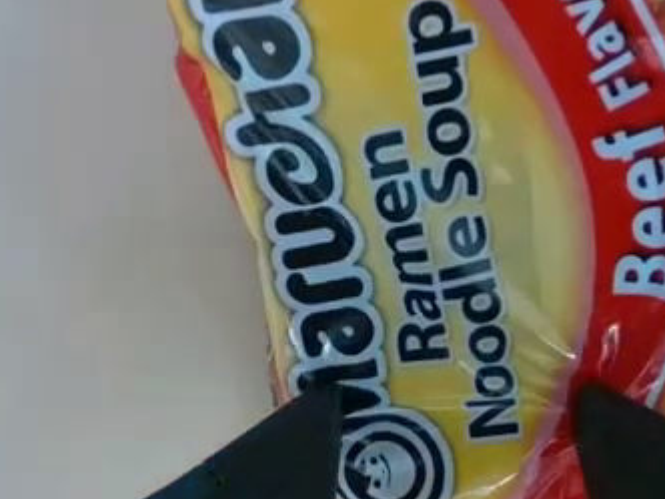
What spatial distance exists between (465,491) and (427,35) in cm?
6.8

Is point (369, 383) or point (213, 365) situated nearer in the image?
point (369, 383)

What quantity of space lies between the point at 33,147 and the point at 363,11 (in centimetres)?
6.9

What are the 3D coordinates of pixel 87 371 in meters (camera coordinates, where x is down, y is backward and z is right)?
(0.024, -0.132, -0.048)

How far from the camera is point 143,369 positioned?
0.429 ft

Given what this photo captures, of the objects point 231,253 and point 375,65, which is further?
point 231,253

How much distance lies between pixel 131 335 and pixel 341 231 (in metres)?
0.056

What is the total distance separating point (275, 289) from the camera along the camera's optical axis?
0.324ft

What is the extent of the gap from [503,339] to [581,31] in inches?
1.76

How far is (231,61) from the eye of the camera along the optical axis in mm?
94

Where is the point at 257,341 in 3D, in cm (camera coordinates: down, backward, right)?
(1.8, -12.7, -1.4)

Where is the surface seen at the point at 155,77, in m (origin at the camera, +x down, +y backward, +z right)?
(-0.030, -0.121, -0.031)

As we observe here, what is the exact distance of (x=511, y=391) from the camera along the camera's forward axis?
0.314 ft

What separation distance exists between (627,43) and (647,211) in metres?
0.023

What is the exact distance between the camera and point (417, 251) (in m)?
0.095

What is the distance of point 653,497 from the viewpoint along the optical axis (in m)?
0.073

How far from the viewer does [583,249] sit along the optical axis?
9.2cm

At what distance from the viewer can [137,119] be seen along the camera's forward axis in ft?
0.402

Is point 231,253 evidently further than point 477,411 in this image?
Yes

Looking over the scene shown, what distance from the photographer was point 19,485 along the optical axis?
0.138 m

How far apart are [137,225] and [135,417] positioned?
0.039 metres
